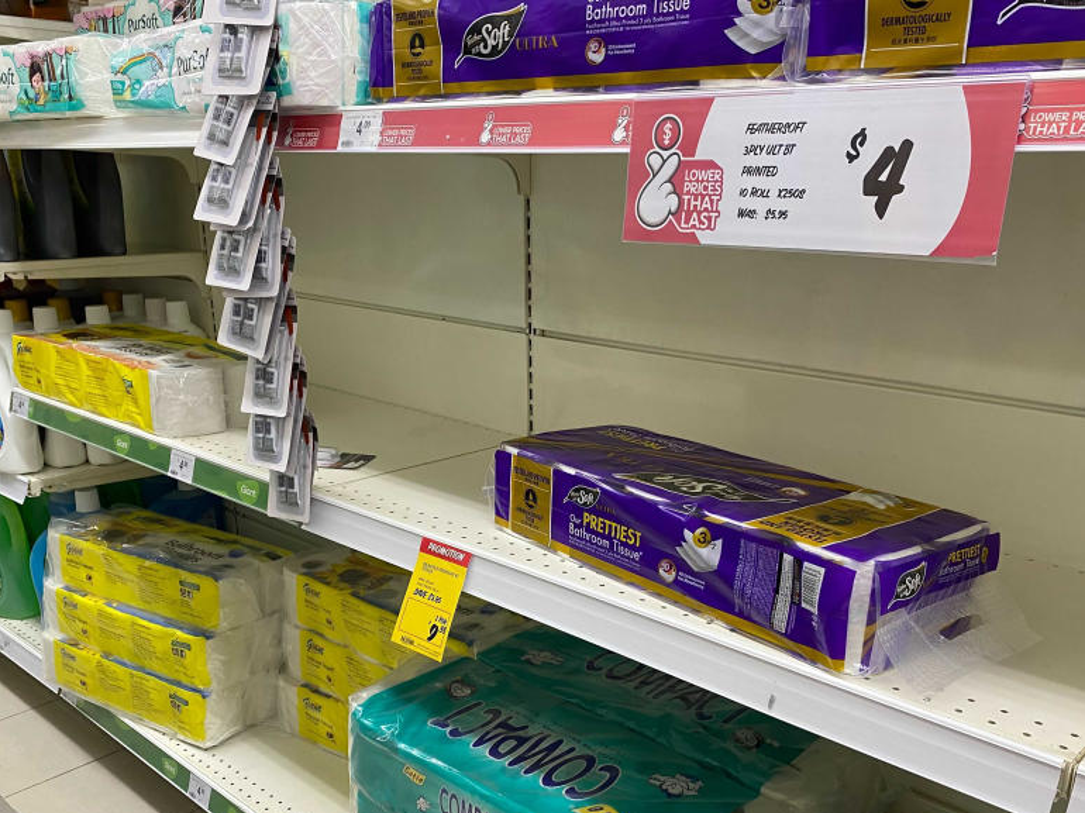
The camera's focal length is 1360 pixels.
depth at the price tag at [827, 169]: 1.076 m
the purple toilet paper package at [751, 540] camera depth: 1.187 m
camera depth of point [819, 179]: 1.081 m
deeper object, point [314, 788] vs point [957, 21]: point [314, 788]
point [957, 21] / the purple toilet paper package at [751, 540] distance: 0.447 m
viewer distance to point [344, 631]: 1.794 m
Distance (point [344, 631], the price tag at [827, 169]): 0.968 m
Euclidean point [314, 788]–point [819, 179]: 1.110 m
